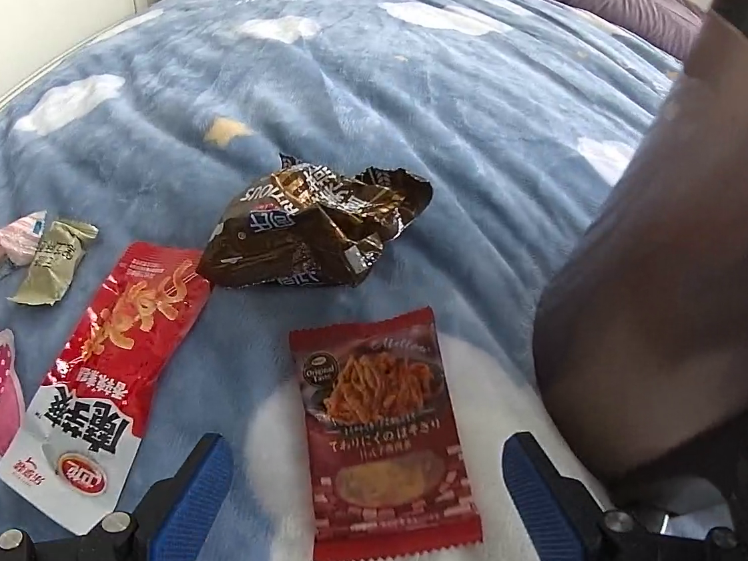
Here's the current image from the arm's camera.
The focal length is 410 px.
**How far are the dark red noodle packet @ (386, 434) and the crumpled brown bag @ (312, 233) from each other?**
77mm

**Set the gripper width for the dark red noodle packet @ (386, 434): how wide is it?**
52mm

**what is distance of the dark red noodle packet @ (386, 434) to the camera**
136mm

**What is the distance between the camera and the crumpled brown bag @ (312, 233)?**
150mm

